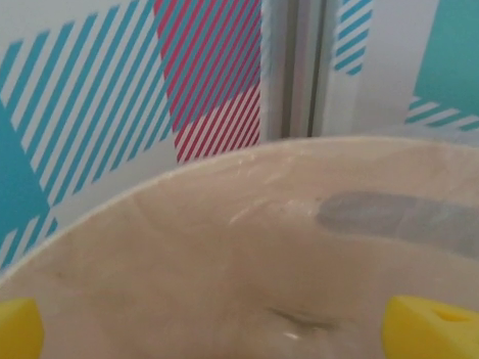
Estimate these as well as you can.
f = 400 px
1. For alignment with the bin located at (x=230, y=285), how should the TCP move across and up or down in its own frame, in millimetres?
right: 10 mm, down: 59 mm
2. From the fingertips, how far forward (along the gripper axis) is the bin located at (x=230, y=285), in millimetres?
76 mm
